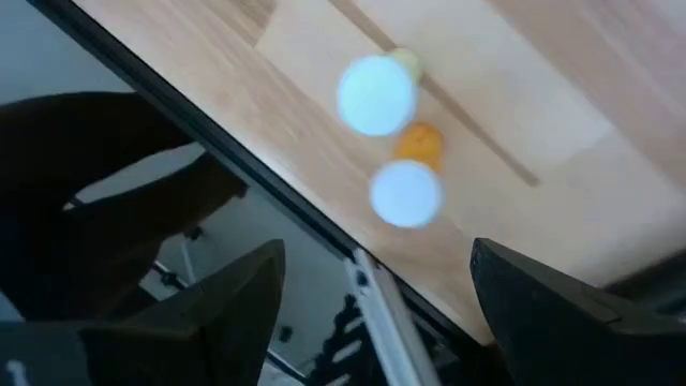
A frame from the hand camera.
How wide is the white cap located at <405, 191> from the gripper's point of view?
25 millimeters
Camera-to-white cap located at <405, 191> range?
124 millimeters
